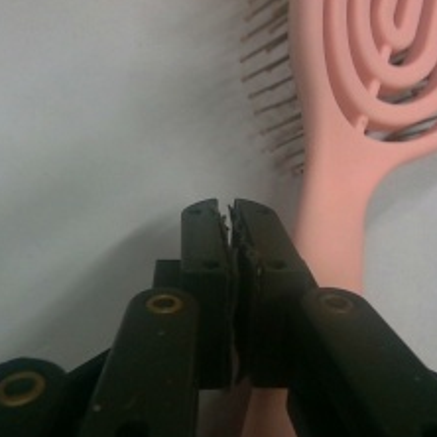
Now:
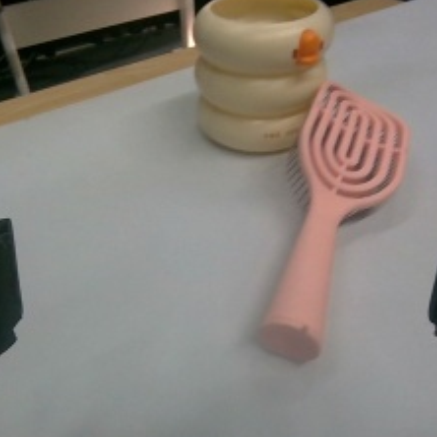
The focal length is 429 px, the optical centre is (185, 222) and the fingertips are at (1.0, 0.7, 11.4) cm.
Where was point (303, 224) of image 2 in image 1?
[300, 222]
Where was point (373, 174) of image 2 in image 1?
out of view
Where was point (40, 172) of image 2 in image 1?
out of view
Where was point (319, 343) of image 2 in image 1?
out of view
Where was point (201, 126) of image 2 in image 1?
out of view
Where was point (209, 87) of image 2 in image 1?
out of view
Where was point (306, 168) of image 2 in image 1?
[308, 64]
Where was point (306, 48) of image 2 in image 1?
out of view
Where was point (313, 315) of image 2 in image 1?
out of view
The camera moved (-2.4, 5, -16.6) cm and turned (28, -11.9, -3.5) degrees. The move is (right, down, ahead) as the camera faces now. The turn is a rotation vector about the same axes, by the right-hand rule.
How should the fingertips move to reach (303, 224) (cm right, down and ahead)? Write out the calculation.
Same point in image 1: (300, 222)
Lens distortion: small
Corrected for the turn = (300, 222) rotated by (-28, 11.9, 3.5) degrees = (422, 475)
Disparity in y = 475 − 224 = 251 px
Pixels from centre = 475 − 222 = 253 px
Depth = (focal length × move down − pixels from centre × move ahead) / disparity = (429 × 5 − 253 × (-16.6)) / 251 = (2145 − (-4199.8)) / 251 = 6344.8 / 251 = 25.3 cm
Right of the camera = (x − centre x) × depth / focal length = (303 − 185) × 25.3 / 429 = 7.0 cm
Down from the camera = (y − centre y) × depth / focal length = (224 − 222) × 25.3 / 429 = 0.1 cm
Offset = (right, down, depth) − fingertips = (7.0, 0.1, 25.3) − (1.0, 0.7, 11.4) = (6.0, -0.6, 13.9) cm
Between the fingers? no
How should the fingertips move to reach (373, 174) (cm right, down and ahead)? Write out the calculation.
Same point in image 1: out of view, so can't triangulate
Depth by eye ≈ 27.7 cm
Right of the camera = (x − centre x) × depth / focal length = (373 − 185) × 27.7 / 429 = 12.1 cm
Down from the camera = (y − centre y) × depth / focal length = (174 − 222) × 27.7 / 429 = -3.1 cm
Offset = (right, down, depth) − fingertips = (12.1, -3.1, 27.7) − (1.0, 0.7, 11.4) = (11.1, -3.8, 16.3) cm
Between the fingers? no
